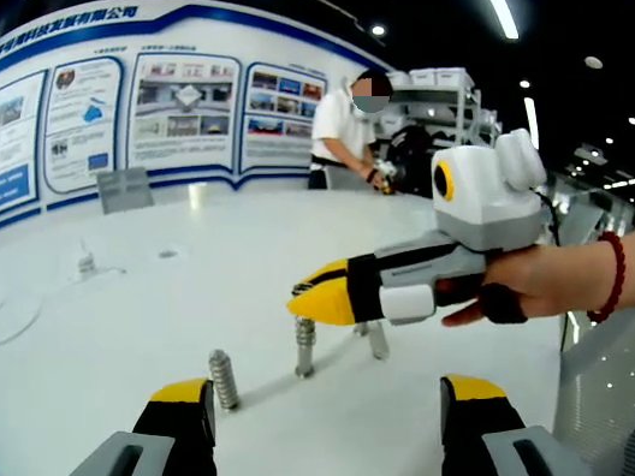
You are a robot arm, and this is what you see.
Say which is nearer to the lens: point (333, 460) or point (129, 191).
Answer:
Point (333, 460)
Estimate the camera's range to point (435, 356). Measure in meters. A rough figure will do.
Answer:
0.23 meters
Taking depth into account, what's the distance between point (426, 94) and point (129, 191) in meters? A rough figure will do.
Answer:
2.74 meters
Estimate depth: point (241, 90). Measure in meters. A rough figure will do.
Answer:
1.98 meters
ok so point (426, 94) and point (446, 281), which one is further away from the camera in this shot
Answer:
Point (426, 94)
Report the point-to-point distance between point (446, 281) and point (402, 463). Measure in meters. A rough figure will do.
Answer:
0.13 meters
